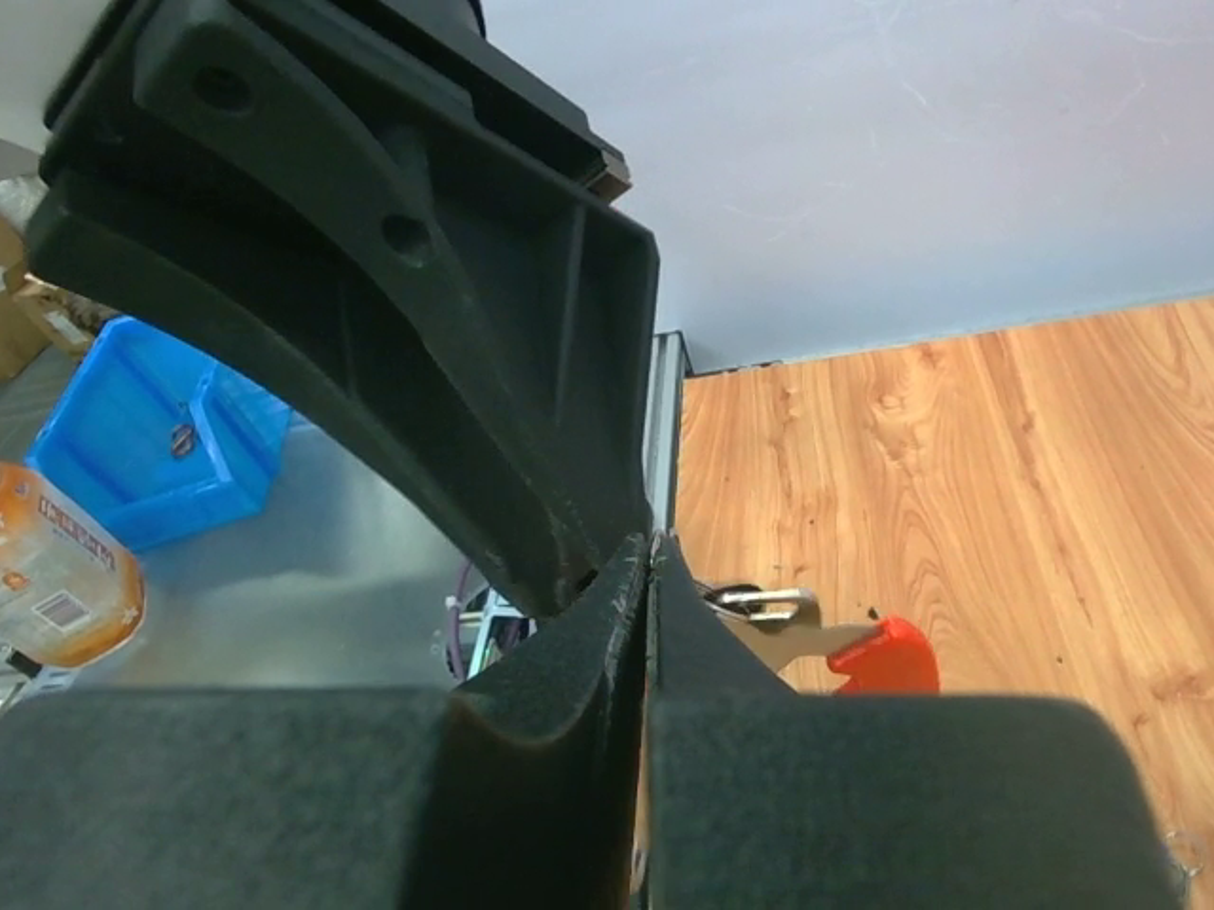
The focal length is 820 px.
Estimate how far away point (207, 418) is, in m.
0.67
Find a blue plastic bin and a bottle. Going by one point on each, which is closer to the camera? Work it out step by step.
Blue plastic bin: pixel (150, 397), depth ≈ 79.6 cm
Bottle: pixel (6, 550), depth ≈ 54.8 cm
Depths: 54.8 < 79.6
Closer to the camera: bottle
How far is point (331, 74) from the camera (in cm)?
12.8
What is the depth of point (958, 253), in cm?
68.1
